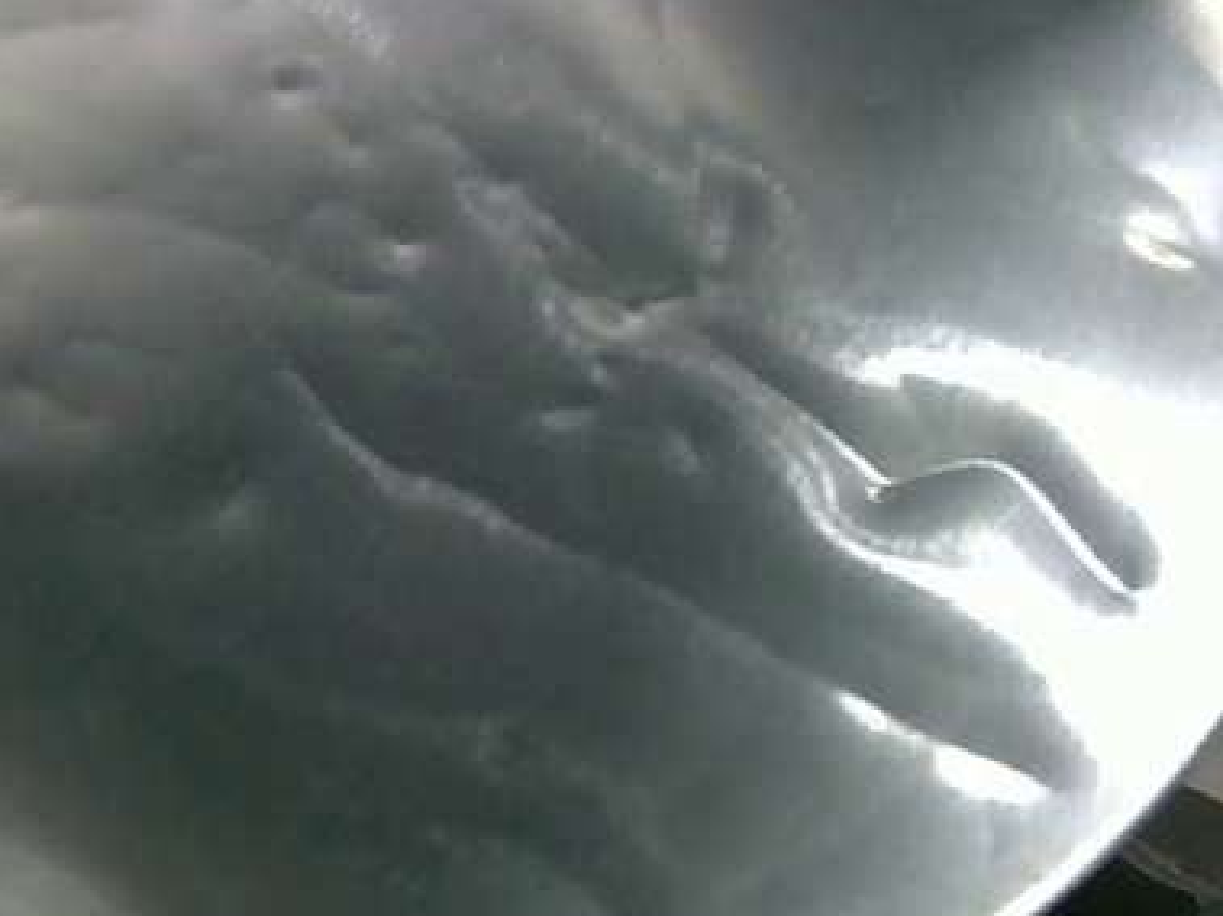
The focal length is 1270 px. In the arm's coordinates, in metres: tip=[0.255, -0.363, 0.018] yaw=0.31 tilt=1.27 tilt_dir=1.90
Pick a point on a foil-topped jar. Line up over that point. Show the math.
Foil-topped jar: pixel (505, 437)
Spot straight below the gripper: (527, 667)
Offset right in the image: about 0.004 m
Offset up in the image: about -0.013 m (measured in the arm's xy plane; from this camera angle, the point appears above the landing spot)
Image right, in the arm's axes = (cos(yaw), sin(yaw)) = (cos(0.31), sin(0.31)) = (0.952, 0.305)
Image up, in the arm's axes = (-sin(yaw), cos(yaw)) = (-0.305, 0.952)
Move = offset right * image right + offset up * image up = 0.004 * (0.952, 0.305) + (-0.013) * (-0.305, 0.952) = (0.008, -0.011) m
New position = tip + move = (0.255, -0.363) + (0.008, -0.011) = (0.263, -0.374) m
Distance to move = sqrt(0.008^2 + (-0.011)^2) = 0.014 m
Lined up before moving (within 0.02 m)? 0.014 < 0.02, so yes
